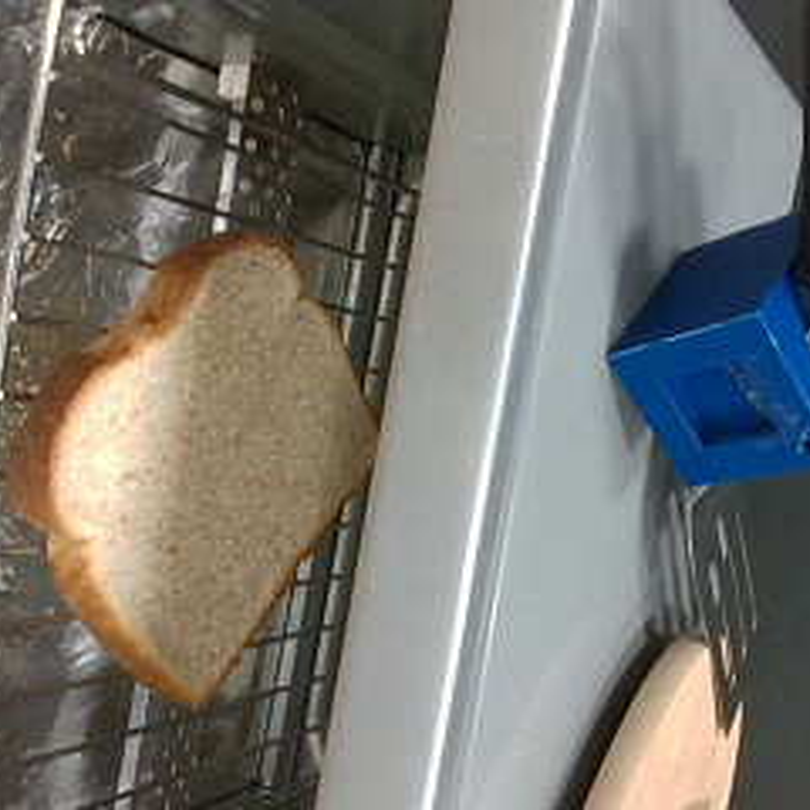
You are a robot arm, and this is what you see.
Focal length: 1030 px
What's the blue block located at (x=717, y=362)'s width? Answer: 41 mm.
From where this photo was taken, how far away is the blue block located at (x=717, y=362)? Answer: 219 mm.
